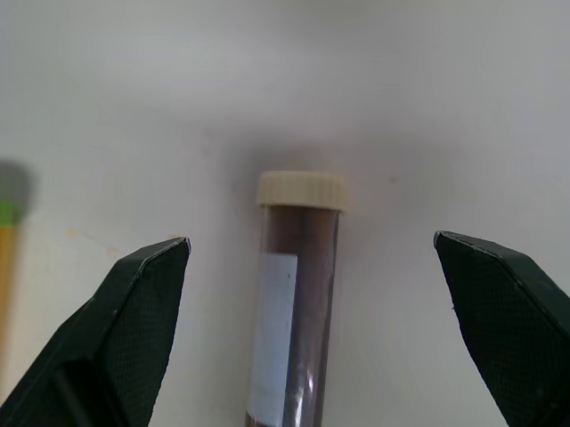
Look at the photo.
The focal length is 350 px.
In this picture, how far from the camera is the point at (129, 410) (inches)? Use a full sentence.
The distance between the lens and the point at (129, 410) is 2.5 in.
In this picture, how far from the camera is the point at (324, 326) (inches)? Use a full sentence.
The distance between the lens and the point at (324, 326) is 5.0 in.
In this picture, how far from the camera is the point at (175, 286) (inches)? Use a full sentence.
The distance between the lens and the point at (175, 286) is 3.5 in.
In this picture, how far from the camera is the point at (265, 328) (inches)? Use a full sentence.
The distance between the lens and the point at (265, 328) is 5.0 in.
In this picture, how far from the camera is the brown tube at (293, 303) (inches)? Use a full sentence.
The distance between the lens and the brown tube at (293, 303) is 4.9 in.
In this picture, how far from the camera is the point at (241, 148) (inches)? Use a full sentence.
The distance between the lens and the point at (241, 148) is 6.1 in.
